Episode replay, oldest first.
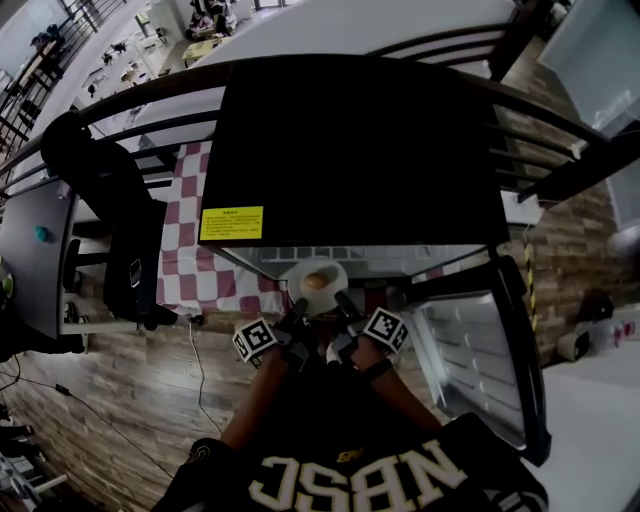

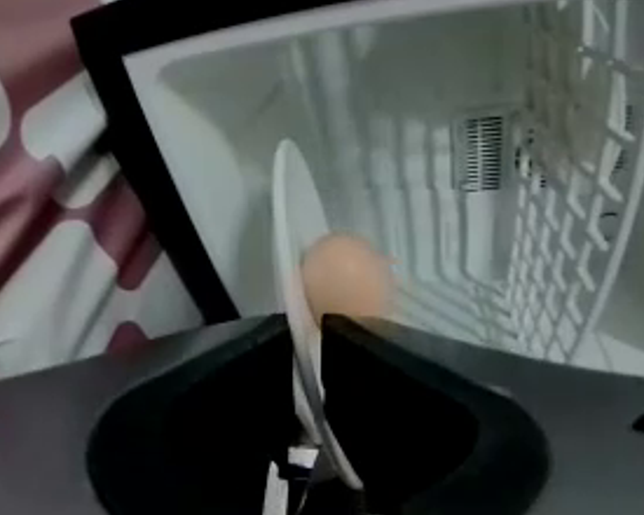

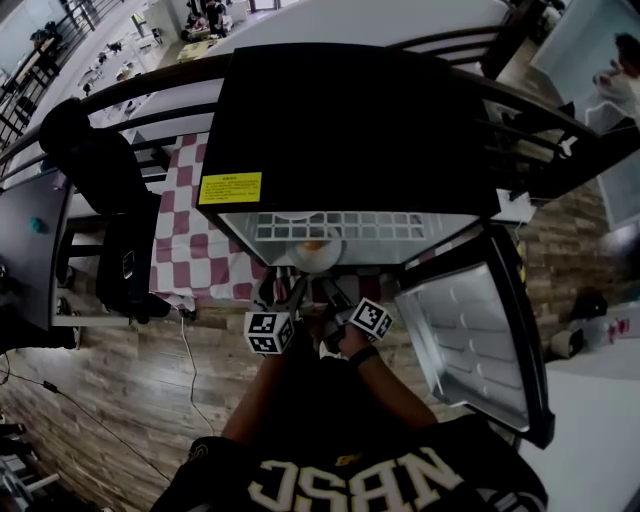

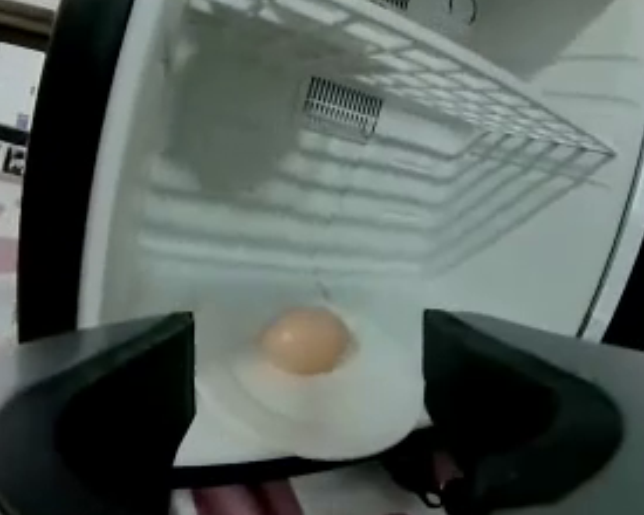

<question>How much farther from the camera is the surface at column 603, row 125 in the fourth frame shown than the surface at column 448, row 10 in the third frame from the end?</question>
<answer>17.3 centimetres</answer>
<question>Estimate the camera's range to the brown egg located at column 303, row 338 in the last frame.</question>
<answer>22.3 centimetres</answer>
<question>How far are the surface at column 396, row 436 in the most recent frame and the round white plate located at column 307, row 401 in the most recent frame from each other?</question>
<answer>5.7 centimetres</answer>
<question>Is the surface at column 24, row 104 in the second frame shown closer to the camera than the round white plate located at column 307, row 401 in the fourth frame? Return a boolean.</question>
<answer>true</answer>
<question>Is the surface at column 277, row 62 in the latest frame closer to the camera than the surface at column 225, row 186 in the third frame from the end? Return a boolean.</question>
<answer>false</answer>
